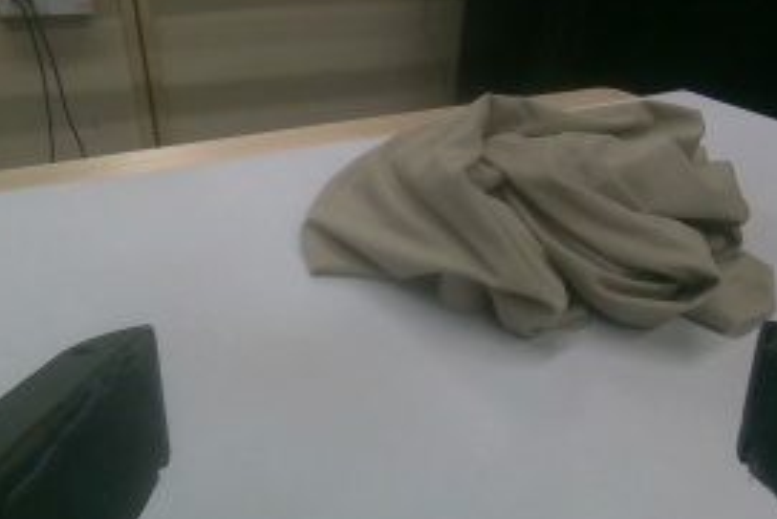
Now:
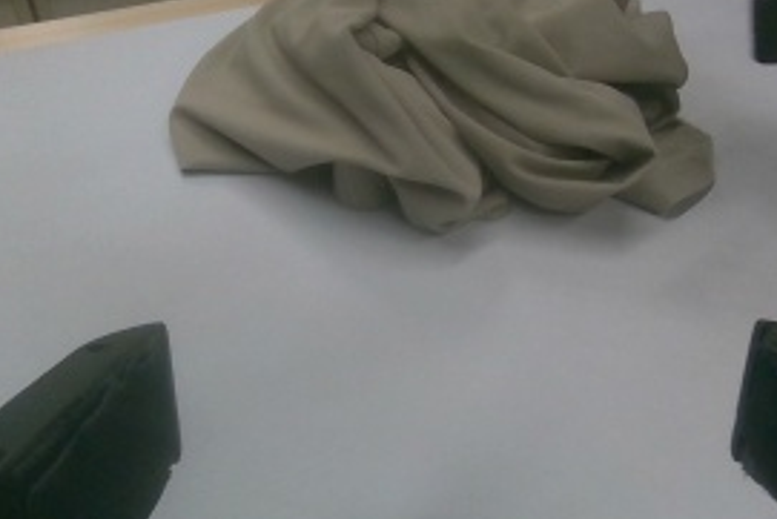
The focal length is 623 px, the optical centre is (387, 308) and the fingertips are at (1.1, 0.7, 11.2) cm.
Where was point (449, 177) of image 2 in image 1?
[541, 290]
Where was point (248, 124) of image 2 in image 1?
[369, 237]
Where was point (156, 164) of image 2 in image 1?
[287, 265]
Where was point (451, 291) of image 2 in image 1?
[538, 386]
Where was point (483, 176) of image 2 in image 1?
[567, 291]
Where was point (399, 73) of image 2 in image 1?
[500, 203]
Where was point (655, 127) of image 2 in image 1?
[720, 257]
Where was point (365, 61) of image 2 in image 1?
[474, 192]
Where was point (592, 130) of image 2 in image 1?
[663, 257]
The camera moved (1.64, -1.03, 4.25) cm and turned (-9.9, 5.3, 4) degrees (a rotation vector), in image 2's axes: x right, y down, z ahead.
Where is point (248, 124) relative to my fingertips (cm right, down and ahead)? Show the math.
In image 1: (369, 237)
Lens distortion: small
With the camera's turn undone = (369, 237) rotated by (9.9, -5.3, -4) degrees = (300, 127)
Shift in x = 300 - 248 = 52 px
Pixels from centre = 300 - 387 = -87 px
Depth = (focal length * move right - pixels from centre * move ahead) / shift = (623 * 1.64 - (-87) * 4.25) / 52 = (1021.72 - (-369.75)) / 52 = 1391.47 / 52 = 26.8 cm
Right of the camera = (x - centre x) * depth / focal length = (248 - 387) * 26.8 / 623 = -6.0 cm
Down from the camera = (y - centre y) * depth / focal length = (124 - 308) * 26.8 / 623 = -7.9 cm
Offset = (right, down, depth) - fingertips = (-6.0, -7.9, 26.8) - (1.1, 0.7, 11.2) = (-7.1, -8.6, 15.6) cm
Between the fingers? no
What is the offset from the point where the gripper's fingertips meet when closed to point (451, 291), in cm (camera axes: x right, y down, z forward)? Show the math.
In image 1: (538, 386)
Lens distortion: small
With the camera's turn undone = (538, 386) rotated by (9.9, -5.3, -4) degrees = (479, 269)
Shift in x = 479 - 451 = 28 px
Pixels from centre = 479 - 387 = 92 px
Depth = (focal length * move right - pixels from centre * move ahead) / shift = (623 * 1.64 - 92 * 4.25) / 28 = (1021.72 - 391) / 28 = 630.72 / 28 = 22.5 cm
Right of the camera = (x - centre x) * depth / focal length = (451 - 387) * 22.5 / 623 = 2.3 cm
Down from the camera = (y - centre y) * depth / focal length = (291 - 308) * 22.5 / 623 = -0.6 cm
Offset = (right, down, depth) - fingertips = (2.3, -0.6, 22.5) - (1.1, 0.7, 11.2) = (1.2, -1.3, 11.3) cm
Between the fingers? no
